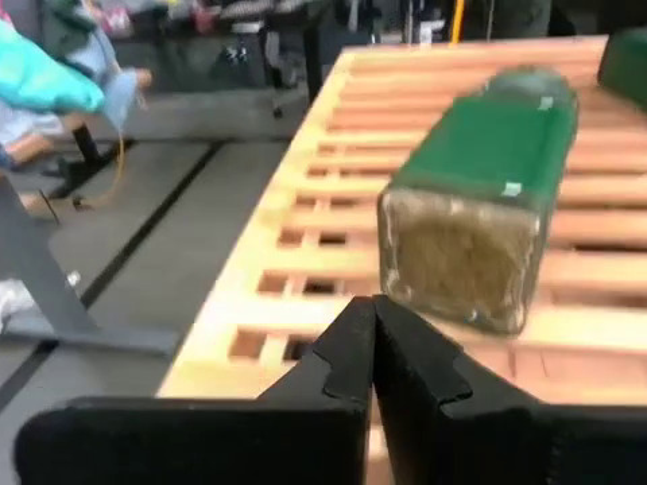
What's the depth to the spot at pixel <255, 259>? About 156 mm.
Out of the spot at pixel <378, 78> and the spot at pixel <53, 332>, which one is the farther away? Farther: the spot at pixel <53, 332>
From this vantage point, how far off is the spot at pixel <7, 353>? 1485 mm or so.
Checking: how far is the spot at pixel <646, 283> from my camera right now? About 142 mm from the camera.
